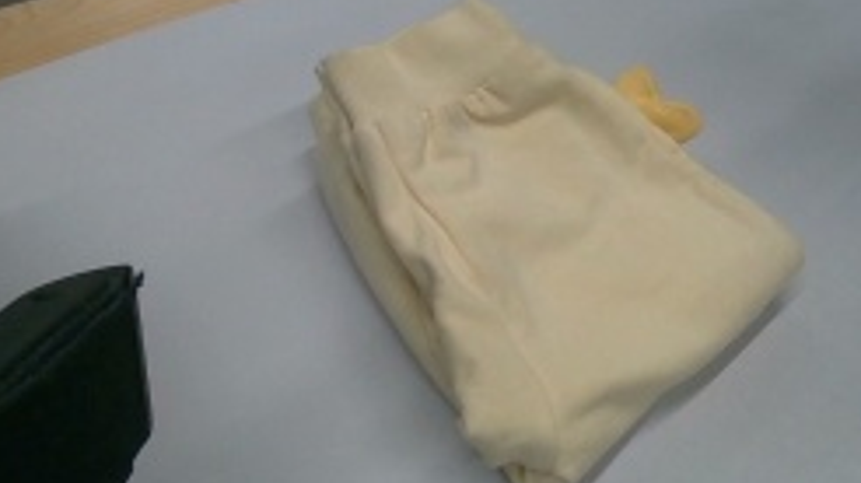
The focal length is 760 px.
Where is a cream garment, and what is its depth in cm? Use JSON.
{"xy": [568, 260], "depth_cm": 29.9}
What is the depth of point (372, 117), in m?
0.299
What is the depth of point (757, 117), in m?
0.426
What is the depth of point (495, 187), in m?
0.304
